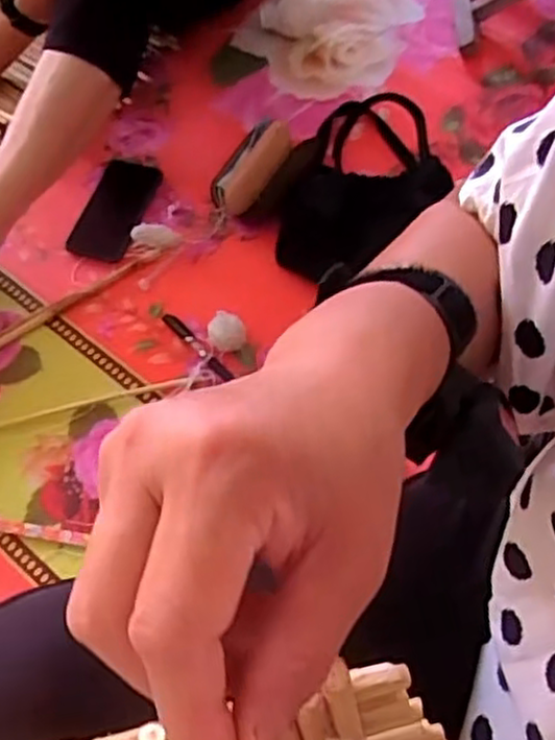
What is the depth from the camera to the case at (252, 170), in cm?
101.1
